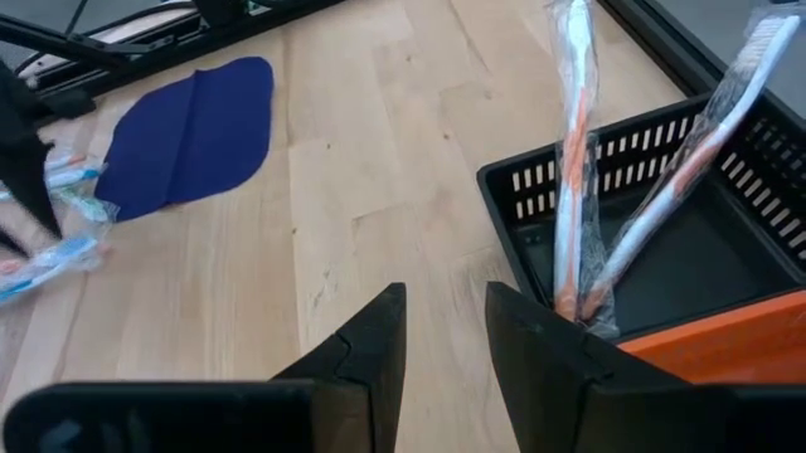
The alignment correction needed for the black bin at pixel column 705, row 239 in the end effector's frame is 160 mm right and 31 mm down.
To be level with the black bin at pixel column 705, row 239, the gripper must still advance 118 mm.
